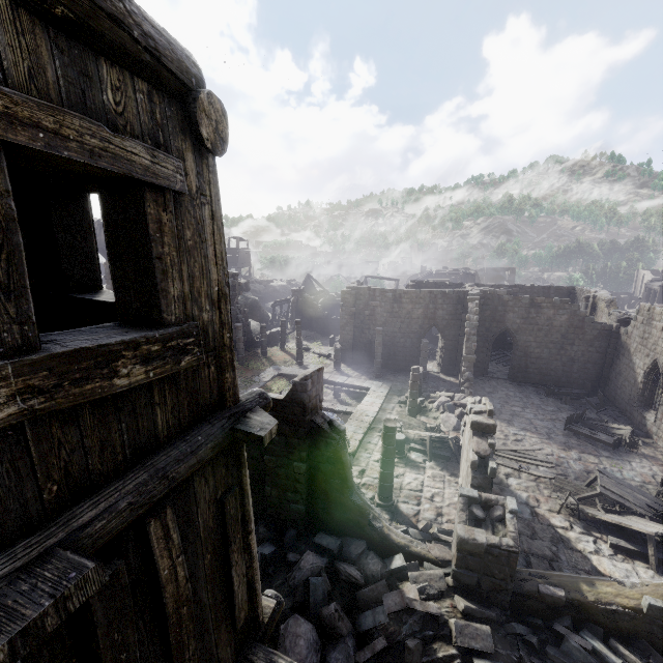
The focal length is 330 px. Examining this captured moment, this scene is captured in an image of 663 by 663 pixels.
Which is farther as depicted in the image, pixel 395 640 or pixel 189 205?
pixel 395 640

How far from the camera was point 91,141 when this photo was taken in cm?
168

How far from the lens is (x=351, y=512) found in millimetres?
9656

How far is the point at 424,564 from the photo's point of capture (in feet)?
29.6

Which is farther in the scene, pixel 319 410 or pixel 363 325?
pixel 363 325

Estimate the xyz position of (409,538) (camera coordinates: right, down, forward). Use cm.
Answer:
(230, 609, 977)

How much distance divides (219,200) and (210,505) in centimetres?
263

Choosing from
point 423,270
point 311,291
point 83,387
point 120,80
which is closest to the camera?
point 83,387

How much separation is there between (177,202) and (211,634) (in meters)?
3.80

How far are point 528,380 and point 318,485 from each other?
21937 mm

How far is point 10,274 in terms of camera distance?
1.47m

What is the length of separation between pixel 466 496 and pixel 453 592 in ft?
7.44

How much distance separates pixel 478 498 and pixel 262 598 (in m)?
6.90

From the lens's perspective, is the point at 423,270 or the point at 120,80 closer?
the point at 120,80

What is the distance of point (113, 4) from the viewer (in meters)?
1.81

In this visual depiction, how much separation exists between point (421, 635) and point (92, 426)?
9.08 metres

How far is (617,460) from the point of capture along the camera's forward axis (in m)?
15.7

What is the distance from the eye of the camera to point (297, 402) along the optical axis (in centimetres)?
930

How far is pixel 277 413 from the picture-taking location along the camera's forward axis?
31.5 feet

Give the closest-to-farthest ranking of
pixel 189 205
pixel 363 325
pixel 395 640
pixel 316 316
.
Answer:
pixel 189 205, pixel 395 640, pixel 363 325, pixel 316 316

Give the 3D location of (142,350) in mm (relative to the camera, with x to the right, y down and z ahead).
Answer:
(-1180, 120, 2068)

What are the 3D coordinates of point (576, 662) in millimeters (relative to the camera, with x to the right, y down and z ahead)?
(5358, 7239, 7250)

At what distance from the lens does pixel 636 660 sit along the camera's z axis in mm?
7137
